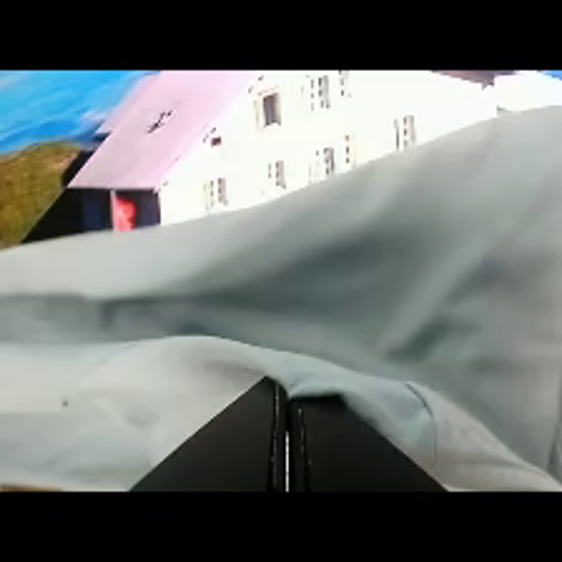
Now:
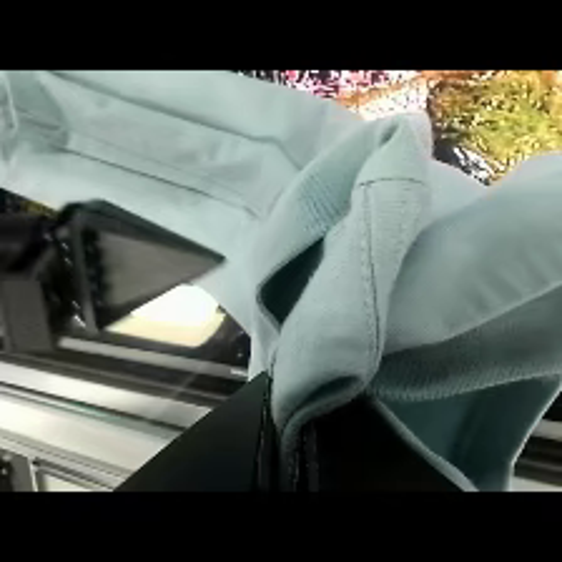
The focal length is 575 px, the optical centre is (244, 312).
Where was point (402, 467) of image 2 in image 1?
on the gripper
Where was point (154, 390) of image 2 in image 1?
out of view
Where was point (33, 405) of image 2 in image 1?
out of view
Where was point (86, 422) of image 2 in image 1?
out of view
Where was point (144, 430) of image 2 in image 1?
out of view
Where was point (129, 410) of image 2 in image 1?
out of view
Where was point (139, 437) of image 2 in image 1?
out of view
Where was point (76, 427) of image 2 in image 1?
out of view
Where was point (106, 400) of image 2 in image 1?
out of view
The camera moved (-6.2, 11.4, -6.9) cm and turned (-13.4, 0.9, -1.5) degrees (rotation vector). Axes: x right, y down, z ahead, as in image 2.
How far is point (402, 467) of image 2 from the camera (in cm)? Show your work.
Match in image 1: it moves with the camera, so can't triangulate
Depth by eye ≈ 10.9 cm
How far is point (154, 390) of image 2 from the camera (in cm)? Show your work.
Match in image 1: out of view, so can't triangulate
Depth by eye ≈ 54.1 cm
